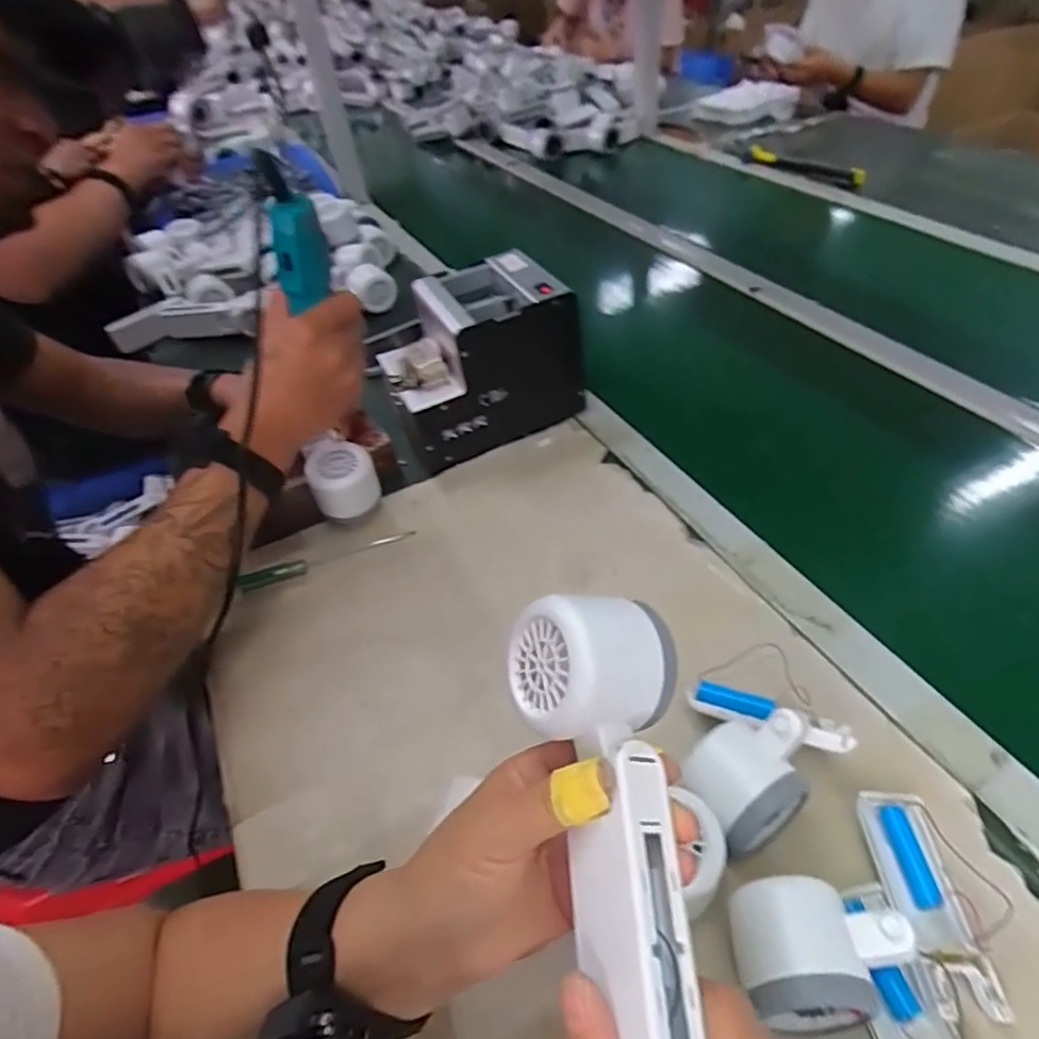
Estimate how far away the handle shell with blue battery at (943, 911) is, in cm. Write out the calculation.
Edges: (891, 795), (990, 1019)
Real span ~ 13.3 cm
Span in the image = sqrt((990 - 891)**2 + (1019 - 795)**2) = 245 px
Focal length ~ 640 px
Distance from the camera = focal length * real span / span in the image = 640 * 13.3 / 245 = 34.7 cm
